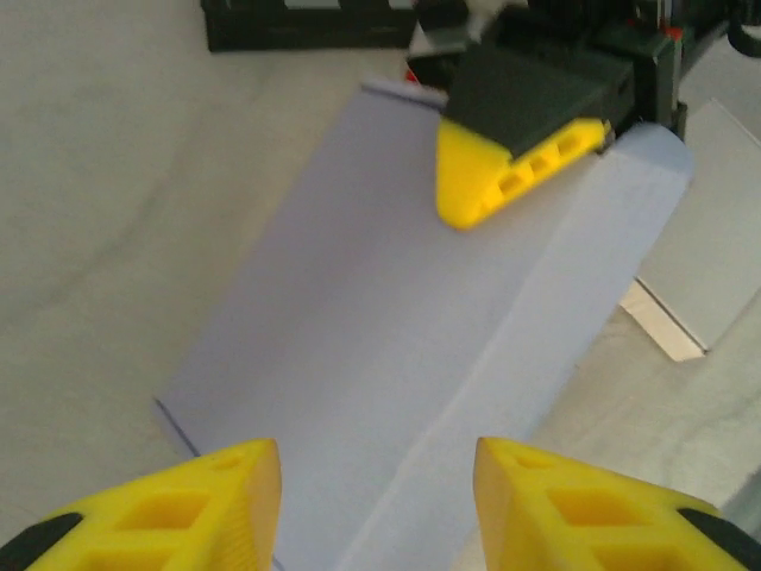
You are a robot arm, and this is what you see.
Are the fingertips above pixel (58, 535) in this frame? yes
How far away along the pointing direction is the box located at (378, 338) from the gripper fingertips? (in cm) approximately 9.0 cm
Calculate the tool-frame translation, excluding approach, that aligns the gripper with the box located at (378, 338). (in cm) 0.1 cm to the right and 2.7 cm down
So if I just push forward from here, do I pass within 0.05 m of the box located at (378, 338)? yes
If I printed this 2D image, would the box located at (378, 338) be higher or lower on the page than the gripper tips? higher
